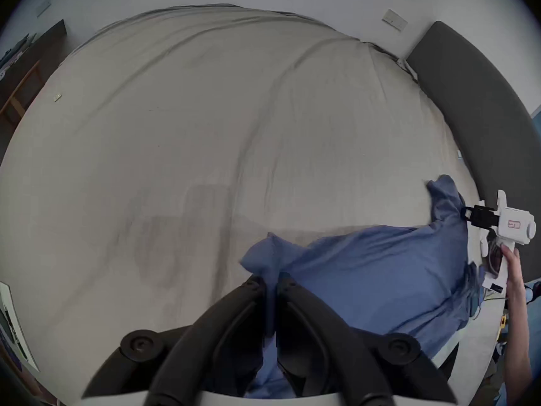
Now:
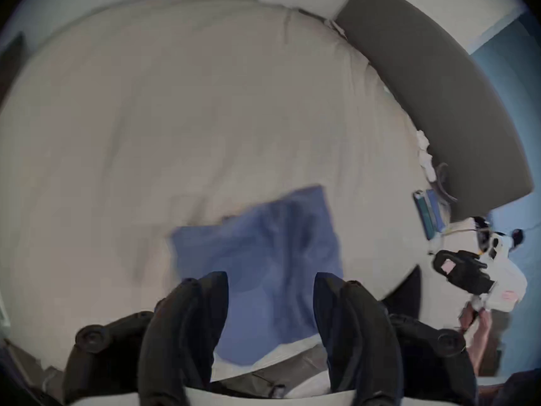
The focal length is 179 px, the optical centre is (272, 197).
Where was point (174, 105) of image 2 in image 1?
[295, 203]
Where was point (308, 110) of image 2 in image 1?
[417, 205]
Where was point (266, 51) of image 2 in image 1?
[373, 111]
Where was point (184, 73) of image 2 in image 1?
[296, 140]
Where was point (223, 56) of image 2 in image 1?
[335, 116]
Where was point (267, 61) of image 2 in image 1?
[377, 127]
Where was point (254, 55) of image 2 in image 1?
[364, 116]
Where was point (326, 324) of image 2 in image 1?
on the gripper
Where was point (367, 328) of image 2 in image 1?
on the gripper
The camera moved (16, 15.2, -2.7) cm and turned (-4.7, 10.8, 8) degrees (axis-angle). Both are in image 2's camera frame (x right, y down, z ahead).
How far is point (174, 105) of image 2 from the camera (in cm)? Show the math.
In image 1: (295, 203)
Lens distortion: too large to triangulate
Depth by eye ≈ 26.2 cm
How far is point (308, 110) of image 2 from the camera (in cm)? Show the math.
In image 1: (417, 205)
Lens distortion: too large to triangulate
Depth by eye ≈ 37.4 cm
